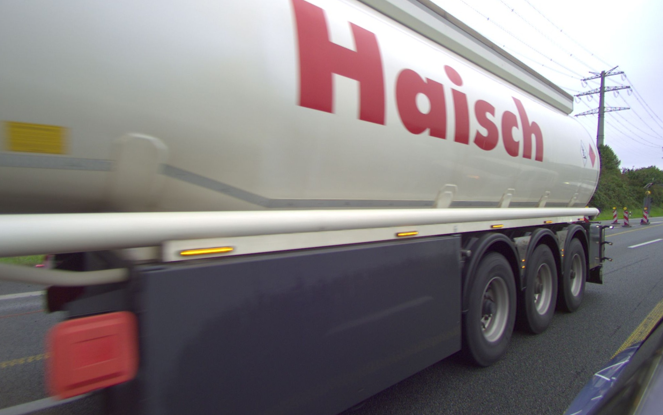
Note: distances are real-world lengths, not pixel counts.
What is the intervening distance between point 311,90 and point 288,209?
0.57 m

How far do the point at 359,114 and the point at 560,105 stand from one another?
17.5 feet

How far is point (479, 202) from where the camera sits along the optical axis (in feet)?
11.7

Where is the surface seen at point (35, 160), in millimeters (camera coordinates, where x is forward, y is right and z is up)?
(1266, -1092, 168)

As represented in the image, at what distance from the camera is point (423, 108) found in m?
2.49

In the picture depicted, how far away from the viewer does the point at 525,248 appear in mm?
3852

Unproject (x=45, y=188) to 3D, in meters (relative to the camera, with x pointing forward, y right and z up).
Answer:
(1.41, -1.18, 0.08)

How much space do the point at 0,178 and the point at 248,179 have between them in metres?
1.01

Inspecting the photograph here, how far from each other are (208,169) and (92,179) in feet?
1.51

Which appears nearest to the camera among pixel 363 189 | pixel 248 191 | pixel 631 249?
pixel 248 191

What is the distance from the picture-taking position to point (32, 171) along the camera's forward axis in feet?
4.34

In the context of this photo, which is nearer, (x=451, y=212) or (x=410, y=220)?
(x=410, y=220)

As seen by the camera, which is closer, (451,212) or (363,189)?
(363,189)

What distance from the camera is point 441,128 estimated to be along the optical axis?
104 inches

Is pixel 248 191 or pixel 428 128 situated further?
pixel 428 128

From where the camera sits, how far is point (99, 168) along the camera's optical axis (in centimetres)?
147

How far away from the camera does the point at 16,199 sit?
1406 millimetres

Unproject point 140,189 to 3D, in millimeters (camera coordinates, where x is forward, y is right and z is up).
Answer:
(1572, -873, 81)

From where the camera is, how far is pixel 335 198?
229cm

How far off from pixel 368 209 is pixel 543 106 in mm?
3725

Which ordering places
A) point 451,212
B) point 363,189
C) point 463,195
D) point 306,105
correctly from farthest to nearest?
1. point 463,195
2. point 451,212
3. point 363,189
4. point 306,105

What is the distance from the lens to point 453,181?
122 inches

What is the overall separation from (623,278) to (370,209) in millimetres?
7764
